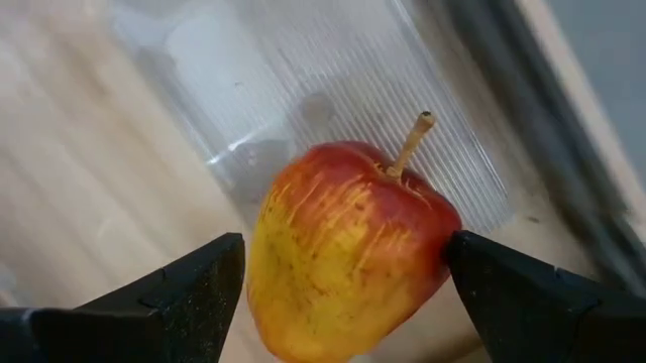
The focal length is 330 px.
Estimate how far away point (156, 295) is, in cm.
6.2
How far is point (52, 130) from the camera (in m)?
0.17
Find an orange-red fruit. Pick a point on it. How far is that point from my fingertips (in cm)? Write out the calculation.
Where the fingertips would meet: at (351, 241), depth ≈ 10.9 cm
Orange-red fruit: at (347, 251), depth ≈ 8.7 cm
Ahead = object depth - fingertip depth = 8.7 - 10.9 = -2.2 cm
Right of the fingertips ≈ -0.3 cm
Down from the fingertips ≈ -0.1 cm
Total distance = √(ahead² + right² + down²) = √((-2.2)² + (-0.3)² + (-0.1)²) = 2.2 cm
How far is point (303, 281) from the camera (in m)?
0.09
